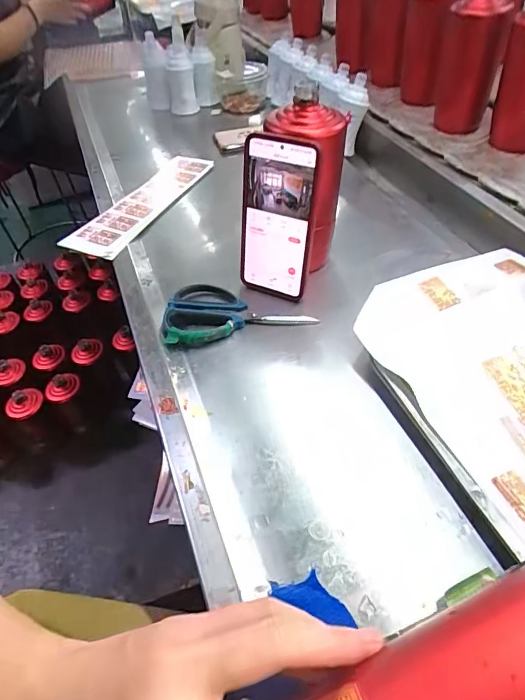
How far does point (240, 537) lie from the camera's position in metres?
0.335

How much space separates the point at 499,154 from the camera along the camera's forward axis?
2.315 ft

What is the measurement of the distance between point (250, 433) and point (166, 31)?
1.374 meters

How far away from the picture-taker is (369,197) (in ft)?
2.286

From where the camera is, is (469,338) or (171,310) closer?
(469,338)

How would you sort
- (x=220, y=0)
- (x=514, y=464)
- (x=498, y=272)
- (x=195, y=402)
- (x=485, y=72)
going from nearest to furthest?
(x=514, y=464) < (x=195, y=402) < (x=498, y=272) < (x=485, y=72) < (x=220, y=0)

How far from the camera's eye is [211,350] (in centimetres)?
47.1

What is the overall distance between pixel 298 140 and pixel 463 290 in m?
0.228

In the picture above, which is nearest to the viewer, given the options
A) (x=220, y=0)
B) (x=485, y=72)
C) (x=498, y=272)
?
(x=498, y=272)

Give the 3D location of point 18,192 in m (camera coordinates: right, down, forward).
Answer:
(-1.019, -0.659, 1.863)

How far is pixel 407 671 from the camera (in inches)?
7.41

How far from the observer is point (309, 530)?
13.39 inches

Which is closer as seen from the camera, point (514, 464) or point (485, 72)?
point (514, 464)

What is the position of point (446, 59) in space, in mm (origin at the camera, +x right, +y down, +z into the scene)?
(303, -480, 736)

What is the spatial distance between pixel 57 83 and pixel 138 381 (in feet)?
2.826

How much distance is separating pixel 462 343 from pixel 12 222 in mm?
1973

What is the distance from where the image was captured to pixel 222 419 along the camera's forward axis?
415mm

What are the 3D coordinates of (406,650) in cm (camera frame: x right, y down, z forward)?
(6.3, 13.2, 19.5)

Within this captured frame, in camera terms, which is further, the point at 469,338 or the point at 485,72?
the point at 485,72

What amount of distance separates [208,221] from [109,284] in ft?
1.104

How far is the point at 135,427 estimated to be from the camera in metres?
1.134

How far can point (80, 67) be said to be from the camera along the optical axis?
1169 mm

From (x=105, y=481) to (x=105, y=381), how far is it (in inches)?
9.56
